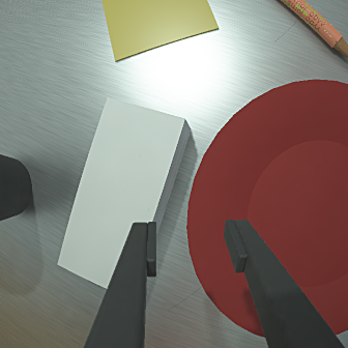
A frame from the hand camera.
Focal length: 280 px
Input: what sideways move puts the gripper in line with the tile at (x=155, y=7), in inches?
Output: Left by 0.4 in.
Input: Can you see if the block at (x=121, y=185) is left of the fingertips?
Output: Yes.
Input: After a 10 in push forward along its pointing axis, is the end effector still shy of the tile at (x=155, y=7)?
Output: No.
Input: What depth does the camera see the plate at (x=312, y=200) at, in inches?
Output: 7.2 in.
